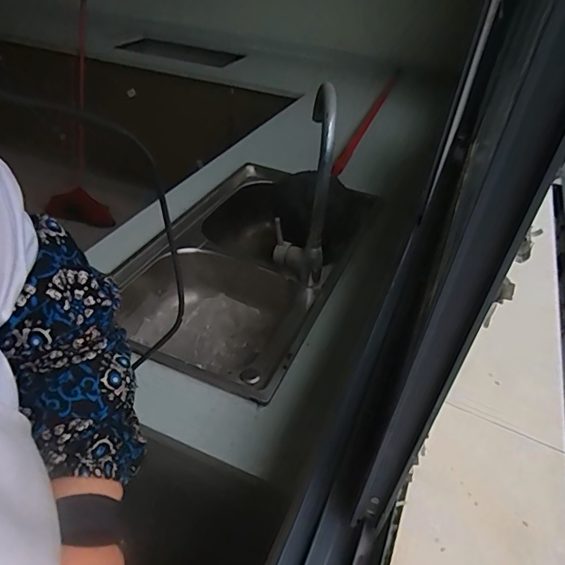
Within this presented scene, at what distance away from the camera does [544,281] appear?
2.048 feet

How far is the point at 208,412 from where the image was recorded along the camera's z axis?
27.12 inches

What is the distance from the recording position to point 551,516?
407 mm

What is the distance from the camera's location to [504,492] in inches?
16.49

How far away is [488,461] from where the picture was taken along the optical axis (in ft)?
1.442

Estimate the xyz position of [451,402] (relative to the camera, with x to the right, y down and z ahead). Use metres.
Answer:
(0.170, 0.122, 0.484)

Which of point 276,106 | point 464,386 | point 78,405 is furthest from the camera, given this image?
point 276,106

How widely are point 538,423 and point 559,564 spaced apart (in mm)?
141

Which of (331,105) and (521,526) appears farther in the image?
(331,105)

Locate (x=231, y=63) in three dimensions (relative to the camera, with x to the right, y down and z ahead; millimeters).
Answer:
(-249, -1057, 2339)

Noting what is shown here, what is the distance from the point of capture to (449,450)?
44.0cm

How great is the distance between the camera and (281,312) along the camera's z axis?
0.981m

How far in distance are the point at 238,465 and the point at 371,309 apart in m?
0.571

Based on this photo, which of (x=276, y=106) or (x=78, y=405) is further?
(x=276, y=106)

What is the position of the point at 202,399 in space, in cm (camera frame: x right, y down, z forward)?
(-12.2, 17.6, 70.5)

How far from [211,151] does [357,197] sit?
132.1 cm

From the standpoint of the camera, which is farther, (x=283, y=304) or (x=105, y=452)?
(x=283, y=304)

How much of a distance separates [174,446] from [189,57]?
86.49 inches

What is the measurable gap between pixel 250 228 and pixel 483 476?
0.998 metres

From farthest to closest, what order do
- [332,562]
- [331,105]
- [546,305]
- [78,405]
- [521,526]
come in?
[331,105] > [546,305] > [521,526] > [332,562] > [78,405]

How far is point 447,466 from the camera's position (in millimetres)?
427

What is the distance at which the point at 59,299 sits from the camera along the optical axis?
28.7 cm
